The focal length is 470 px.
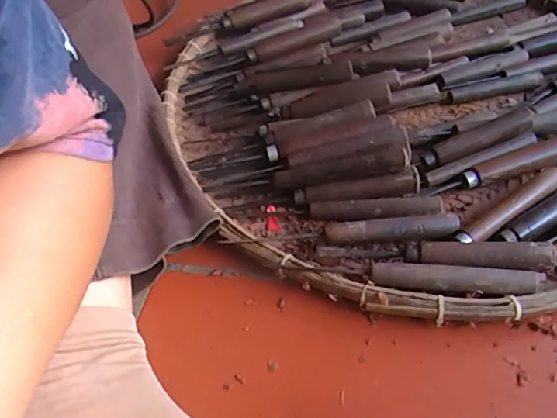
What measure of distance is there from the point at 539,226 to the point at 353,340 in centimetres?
17.5

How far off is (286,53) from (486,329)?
0.359m

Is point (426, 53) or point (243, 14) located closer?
point (426, 53)

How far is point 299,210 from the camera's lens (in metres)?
0.401

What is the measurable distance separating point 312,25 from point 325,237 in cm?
30.5

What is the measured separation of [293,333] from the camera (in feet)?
1.110

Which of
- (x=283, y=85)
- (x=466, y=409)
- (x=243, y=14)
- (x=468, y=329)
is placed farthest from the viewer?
(x=243, y=14)

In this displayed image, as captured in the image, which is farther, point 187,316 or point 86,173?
point 187,316

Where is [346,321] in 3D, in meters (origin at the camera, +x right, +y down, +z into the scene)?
(0.050, 0.083, 0.339)

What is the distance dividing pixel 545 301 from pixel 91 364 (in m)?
0.294

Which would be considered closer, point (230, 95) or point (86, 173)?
point (86, 173)

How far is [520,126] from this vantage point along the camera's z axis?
0.404m

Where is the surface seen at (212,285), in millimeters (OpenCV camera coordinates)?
(-51, 60, 372)

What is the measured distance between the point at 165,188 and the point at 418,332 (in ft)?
0.746

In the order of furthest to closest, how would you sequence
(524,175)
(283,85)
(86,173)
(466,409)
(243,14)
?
1. (243,14)
2. (283,85)
3. (524,175)
4. (466,409)
5. (86,173)

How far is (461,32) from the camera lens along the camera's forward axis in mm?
614

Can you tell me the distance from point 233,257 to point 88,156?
15.5cm

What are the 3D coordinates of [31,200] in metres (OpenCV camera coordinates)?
(-0.113, -0.003, 0.229)

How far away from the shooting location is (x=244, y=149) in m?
0.459

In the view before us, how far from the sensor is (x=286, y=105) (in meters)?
0.477

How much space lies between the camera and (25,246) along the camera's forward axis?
21.4cm

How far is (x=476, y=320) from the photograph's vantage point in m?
0.312

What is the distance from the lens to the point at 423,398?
293 mm
